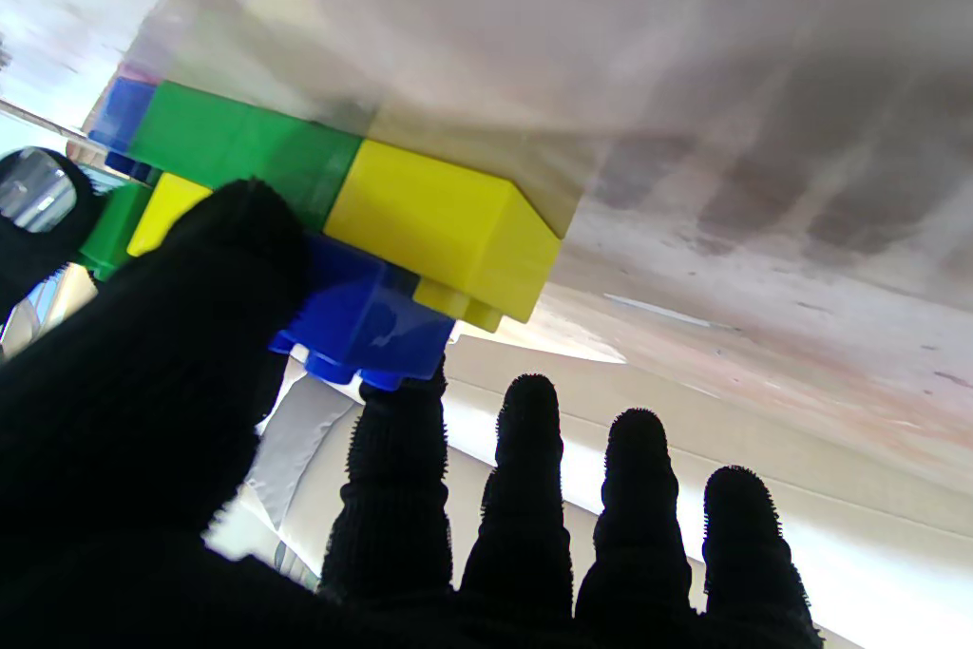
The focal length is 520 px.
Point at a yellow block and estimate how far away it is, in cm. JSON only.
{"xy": [440, 218], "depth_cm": 8.3}
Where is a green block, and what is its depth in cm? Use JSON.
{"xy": [212, 139], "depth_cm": 10.9}
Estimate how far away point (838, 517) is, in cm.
37.3
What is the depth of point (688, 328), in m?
0.162
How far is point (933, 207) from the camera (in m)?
0.043
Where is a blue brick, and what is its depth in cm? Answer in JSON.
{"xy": [364, 329], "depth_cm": 8.4}
